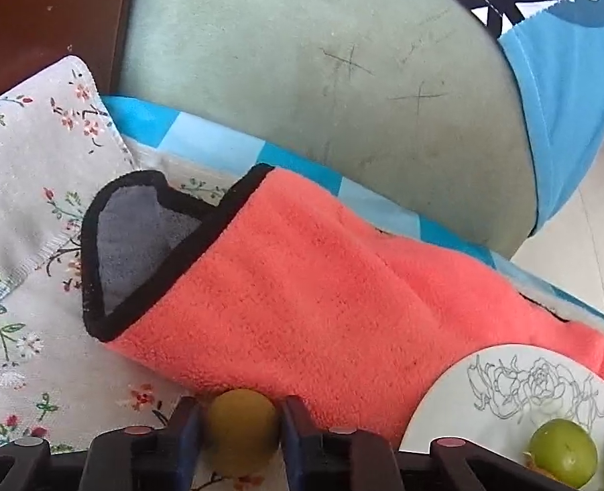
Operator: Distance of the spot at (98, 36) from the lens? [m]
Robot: 0.270 metres
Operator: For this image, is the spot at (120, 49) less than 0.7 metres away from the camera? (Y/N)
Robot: Y
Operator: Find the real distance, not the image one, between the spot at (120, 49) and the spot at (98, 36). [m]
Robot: 0.046 metres
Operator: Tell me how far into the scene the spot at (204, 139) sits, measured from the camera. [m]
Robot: 0.298 metres
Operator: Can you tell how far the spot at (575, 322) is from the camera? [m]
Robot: 0.277 metres
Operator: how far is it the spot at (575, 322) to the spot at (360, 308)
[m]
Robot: 0.171 metres
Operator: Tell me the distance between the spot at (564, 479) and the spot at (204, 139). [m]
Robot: 0.265 metres
